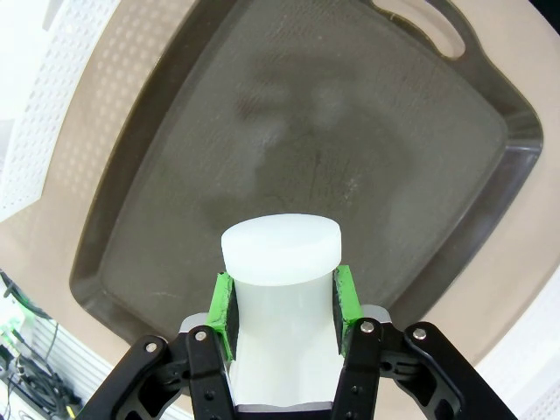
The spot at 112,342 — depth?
approximately 31.3 cm
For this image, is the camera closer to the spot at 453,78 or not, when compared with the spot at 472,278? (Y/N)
Y
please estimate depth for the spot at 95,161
approximately 25.2 cm
